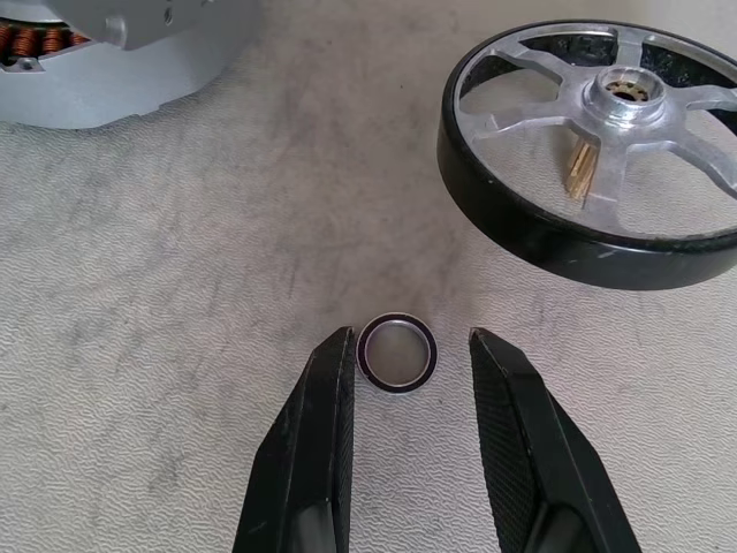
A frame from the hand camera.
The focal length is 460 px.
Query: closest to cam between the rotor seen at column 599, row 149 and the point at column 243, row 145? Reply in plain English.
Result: The rotor seen at column 599, row 149 is closer to the camera.
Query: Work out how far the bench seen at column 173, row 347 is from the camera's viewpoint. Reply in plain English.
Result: That's 0.118 m.
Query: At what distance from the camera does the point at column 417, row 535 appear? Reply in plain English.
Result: Estimated at 0.100 m.
